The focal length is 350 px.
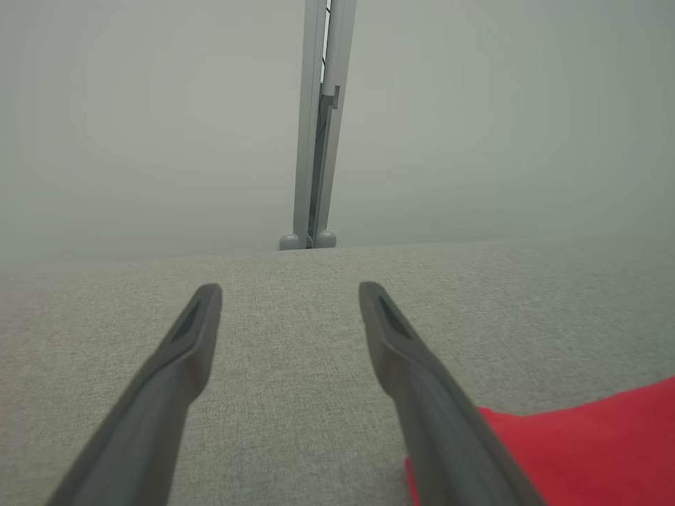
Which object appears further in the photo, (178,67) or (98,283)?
(178,67)

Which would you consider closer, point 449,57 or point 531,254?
point 531,254

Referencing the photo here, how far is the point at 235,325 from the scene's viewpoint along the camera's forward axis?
26.2 cm

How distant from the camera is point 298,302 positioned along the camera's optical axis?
29.6 centimetres

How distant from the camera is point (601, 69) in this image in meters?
0.650

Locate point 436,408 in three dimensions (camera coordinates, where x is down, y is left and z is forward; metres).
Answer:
(0.029, -0.018, 0.068)

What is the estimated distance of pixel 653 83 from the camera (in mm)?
689

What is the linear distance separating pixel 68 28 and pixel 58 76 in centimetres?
6.7

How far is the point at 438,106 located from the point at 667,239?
0.396 meters

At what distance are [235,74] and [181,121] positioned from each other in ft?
0.365

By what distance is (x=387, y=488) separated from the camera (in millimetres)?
175

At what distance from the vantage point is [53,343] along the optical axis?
22.5cm

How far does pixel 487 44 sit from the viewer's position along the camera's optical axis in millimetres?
580

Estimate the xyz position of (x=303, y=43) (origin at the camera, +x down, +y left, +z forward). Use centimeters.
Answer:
(-31.1, 5.0, 50.3)

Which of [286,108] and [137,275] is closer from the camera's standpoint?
[137,275]

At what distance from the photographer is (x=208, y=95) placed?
503 millimetres

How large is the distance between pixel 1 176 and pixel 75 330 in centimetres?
45.0
